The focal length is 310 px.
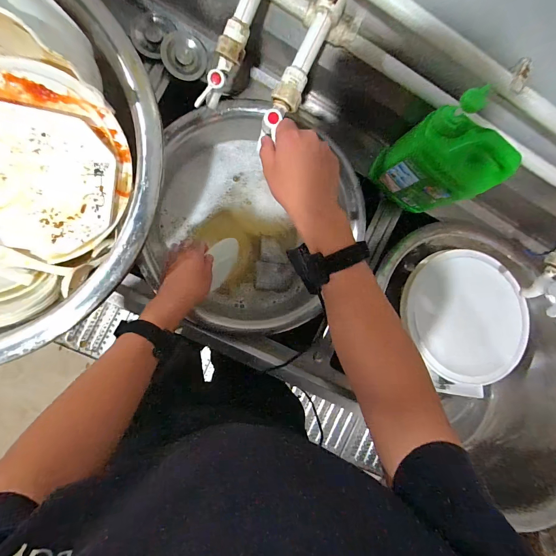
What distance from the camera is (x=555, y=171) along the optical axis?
24.63 inches

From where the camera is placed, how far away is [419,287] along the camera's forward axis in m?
0.684

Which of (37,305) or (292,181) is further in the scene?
(37,305)

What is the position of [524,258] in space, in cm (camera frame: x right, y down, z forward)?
(54.4, -4.4, 68.9)

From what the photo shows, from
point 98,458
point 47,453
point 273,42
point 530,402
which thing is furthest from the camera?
point 530,402

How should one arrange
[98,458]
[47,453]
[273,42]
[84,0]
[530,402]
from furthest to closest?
[530,402] > [273,42] > [84,0] > [98,458] > [47,453]

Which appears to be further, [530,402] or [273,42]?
[530,402]

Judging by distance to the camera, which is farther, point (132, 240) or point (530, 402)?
point (530, 402)

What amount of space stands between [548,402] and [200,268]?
812 millimetres

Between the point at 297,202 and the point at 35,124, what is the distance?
1.338 feet

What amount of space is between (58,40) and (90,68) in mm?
62

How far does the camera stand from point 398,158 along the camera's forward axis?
0.576 meters

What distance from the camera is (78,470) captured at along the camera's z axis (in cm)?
29.6

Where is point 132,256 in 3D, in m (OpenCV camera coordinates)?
(-0.202, -0.030, 0.431)

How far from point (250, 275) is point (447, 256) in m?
0.451

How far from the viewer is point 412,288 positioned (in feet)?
2.261

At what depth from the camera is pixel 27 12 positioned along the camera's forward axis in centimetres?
34.9

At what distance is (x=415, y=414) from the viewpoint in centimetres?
30.0

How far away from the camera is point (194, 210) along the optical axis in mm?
701

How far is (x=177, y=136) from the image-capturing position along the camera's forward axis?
2.066 ft

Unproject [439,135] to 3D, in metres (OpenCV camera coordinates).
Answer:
(0.247, -0.218, 0.478)

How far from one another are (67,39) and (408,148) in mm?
527

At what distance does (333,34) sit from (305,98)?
18.2 cm
